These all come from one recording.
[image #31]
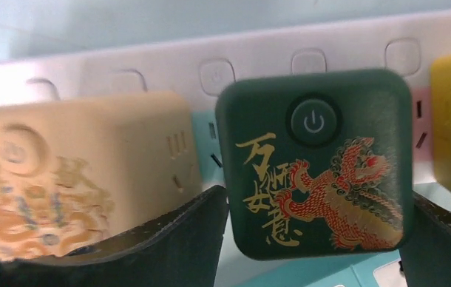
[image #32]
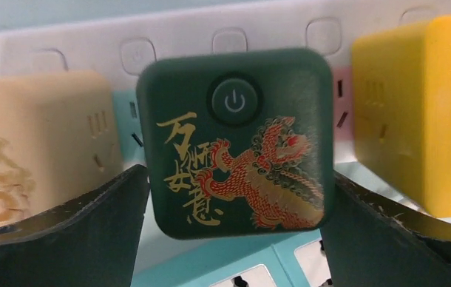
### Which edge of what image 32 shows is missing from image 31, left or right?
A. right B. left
A

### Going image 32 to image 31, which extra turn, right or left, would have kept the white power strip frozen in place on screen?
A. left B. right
B

